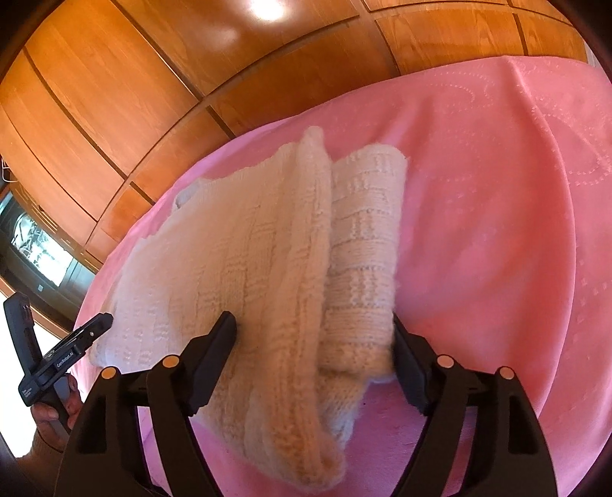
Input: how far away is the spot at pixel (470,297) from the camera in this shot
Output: Roughly 9.7 centimeters from the viewpoint.
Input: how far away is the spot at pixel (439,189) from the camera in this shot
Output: Roughly 13.7 centimeters from the viewpoint.
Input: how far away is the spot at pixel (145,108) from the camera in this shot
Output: Roughly 38.2 centimeters from the viewpoint.
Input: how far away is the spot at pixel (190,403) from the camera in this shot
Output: Roughly 6.0 centimeters from the viewpoint.
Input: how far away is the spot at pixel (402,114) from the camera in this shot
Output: Roughly 20.7 centimeters from the viewpoint.
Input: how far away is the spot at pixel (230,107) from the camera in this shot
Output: Roughly 40.5 centimeters from the viewpoint.
